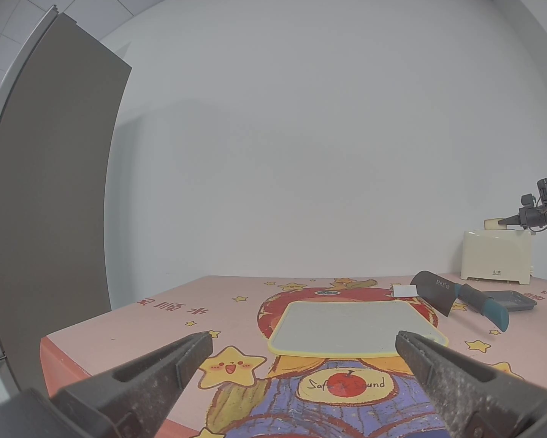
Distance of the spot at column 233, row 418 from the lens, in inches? About 4.4 in
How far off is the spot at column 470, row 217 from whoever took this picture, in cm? About 49.3 cm
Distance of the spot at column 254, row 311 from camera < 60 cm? Yes
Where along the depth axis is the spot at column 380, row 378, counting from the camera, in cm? About 13.8 cm
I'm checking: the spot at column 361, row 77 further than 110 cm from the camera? No
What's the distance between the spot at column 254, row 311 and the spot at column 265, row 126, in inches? About 23.6 in
